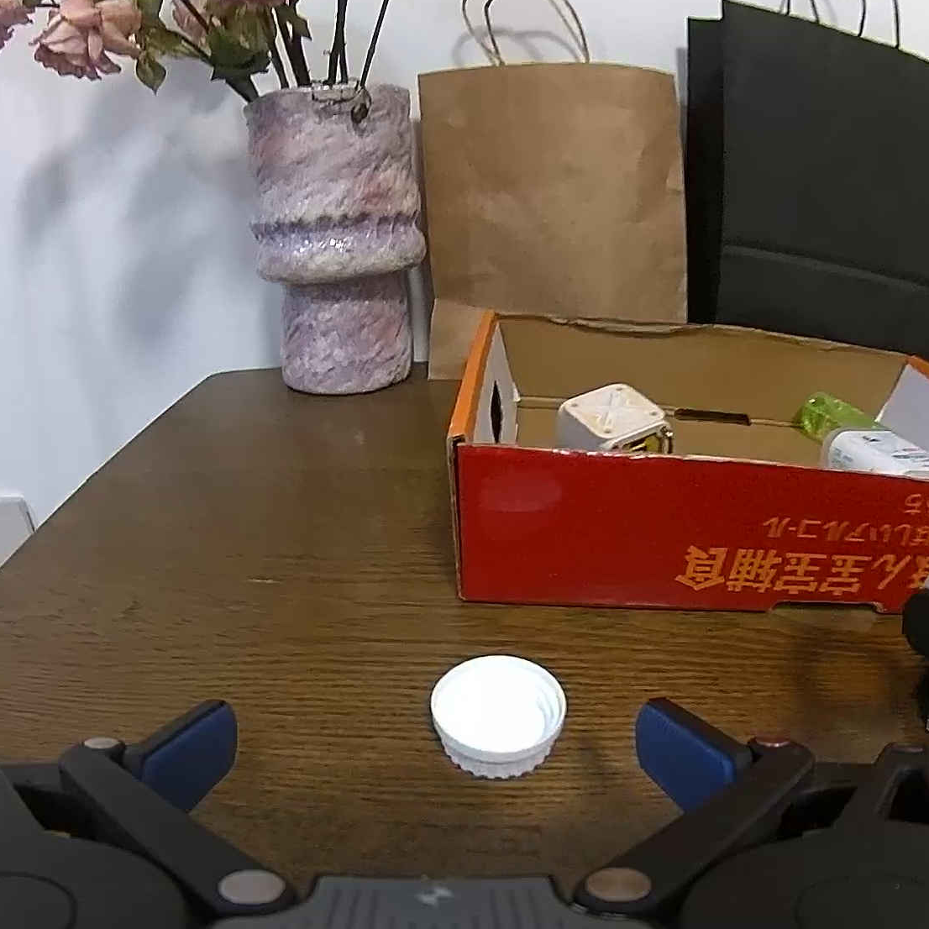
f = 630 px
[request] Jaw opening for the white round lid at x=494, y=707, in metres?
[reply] Close to 0.041 metres.
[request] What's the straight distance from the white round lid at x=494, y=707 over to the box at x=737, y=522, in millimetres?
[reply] That's roughly 115 millimetres.
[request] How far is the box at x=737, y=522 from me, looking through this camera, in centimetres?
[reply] Depth: 21.7 centimetres.
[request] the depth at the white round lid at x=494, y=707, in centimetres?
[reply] Looks like 18.9 centimetres.
